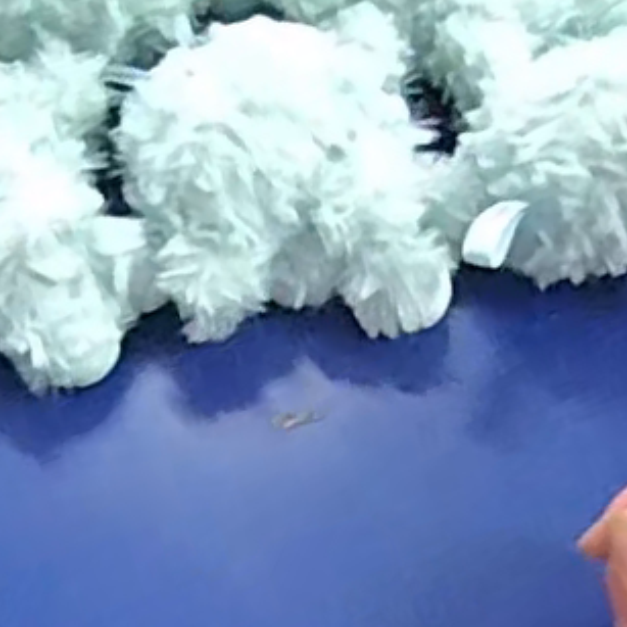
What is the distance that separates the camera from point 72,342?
0.389m

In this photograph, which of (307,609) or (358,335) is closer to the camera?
(307,609)

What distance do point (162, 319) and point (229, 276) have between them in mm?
35

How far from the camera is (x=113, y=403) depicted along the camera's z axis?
40.5 centimetres

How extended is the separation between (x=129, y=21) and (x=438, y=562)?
0.222m

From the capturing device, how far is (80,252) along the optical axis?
1.307 feet

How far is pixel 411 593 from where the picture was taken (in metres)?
0.374

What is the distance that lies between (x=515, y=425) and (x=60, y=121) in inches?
7.43

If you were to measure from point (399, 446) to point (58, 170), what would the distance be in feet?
0.489

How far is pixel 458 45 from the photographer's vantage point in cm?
45.0

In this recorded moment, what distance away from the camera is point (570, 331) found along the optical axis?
42.3cm

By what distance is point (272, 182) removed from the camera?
15.64 inches

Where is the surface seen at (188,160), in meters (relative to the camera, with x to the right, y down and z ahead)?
(-0.041, -0.050, 0.392)

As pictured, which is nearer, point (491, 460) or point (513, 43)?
point (491, 460)

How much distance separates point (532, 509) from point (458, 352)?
0.204 ft

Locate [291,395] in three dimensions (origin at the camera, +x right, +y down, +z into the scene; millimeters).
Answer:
(-8, 29, 412)

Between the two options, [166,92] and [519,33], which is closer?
[166,92]

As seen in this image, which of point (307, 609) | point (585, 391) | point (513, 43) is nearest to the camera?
point (307, 609)

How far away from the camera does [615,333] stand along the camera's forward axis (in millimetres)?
427

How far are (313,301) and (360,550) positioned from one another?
9.0 centimetres

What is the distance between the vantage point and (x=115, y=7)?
0.429 m

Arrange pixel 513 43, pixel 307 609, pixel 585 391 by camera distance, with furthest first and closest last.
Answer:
pixel 513 43, pixel 585 391, pixel 307 609

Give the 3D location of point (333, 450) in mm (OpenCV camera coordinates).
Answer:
(7, 46, 401)
